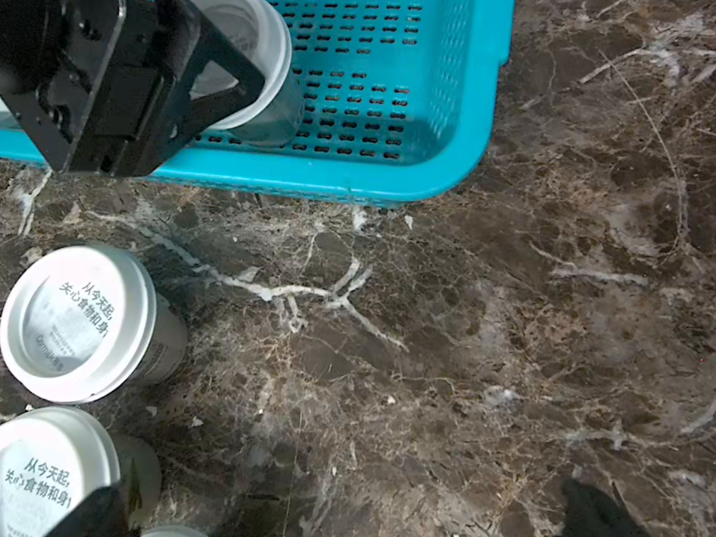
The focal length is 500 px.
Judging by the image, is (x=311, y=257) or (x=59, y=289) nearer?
(x=59, y=289)

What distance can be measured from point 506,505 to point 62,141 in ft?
0.81

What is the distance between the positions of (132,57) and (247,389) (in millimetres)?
186

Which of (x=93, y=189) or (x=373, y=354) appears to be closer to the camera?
(x=373, y=354)

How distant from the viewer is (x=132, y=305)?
231 millimetres

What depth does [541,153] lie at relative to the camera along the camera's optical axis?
0.998 ft

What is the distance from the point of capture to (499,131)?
0.31 meters

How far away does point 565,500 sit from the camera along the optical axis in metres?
0.26

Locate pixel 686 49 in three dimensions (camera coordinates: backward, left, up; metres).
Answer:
(-0.308, -0.201, 0.127)

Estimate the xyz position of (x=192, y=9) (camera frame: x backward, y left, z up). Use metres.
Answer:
(-0.168, 0.058, 0.085)

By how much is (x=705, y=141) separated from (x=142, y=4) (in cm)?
30.2

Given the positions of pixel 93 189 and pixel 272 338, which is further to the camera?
pixel 93 189

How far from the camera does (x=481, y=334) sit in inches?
11.14

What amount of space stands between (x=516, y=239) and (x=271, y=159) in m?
0.15

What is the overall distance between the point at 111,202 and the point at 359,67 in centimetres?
19.1

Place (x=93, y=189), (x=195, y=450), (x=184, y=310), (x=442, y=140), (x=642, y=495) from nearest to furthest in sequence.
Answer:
(x=442, y=140) < (x=642, y=495) < (x=195, y=450) < (x=184, y=310) < (x=93, y=189)

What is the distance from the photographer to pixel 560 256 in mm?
287

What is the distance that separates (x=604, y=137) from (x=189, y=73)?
0.796ft

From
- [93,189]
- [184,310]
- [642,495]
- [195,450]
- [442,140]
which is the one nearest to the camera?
[442,140]

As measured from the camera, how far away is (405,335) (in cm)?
28.8

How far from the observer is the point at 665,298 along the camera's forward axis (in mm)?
275

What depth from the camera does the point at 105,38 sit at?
5.93 inches

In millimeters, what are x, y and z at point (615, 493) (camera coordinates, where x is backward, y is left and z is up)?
(-256, -122, -98)
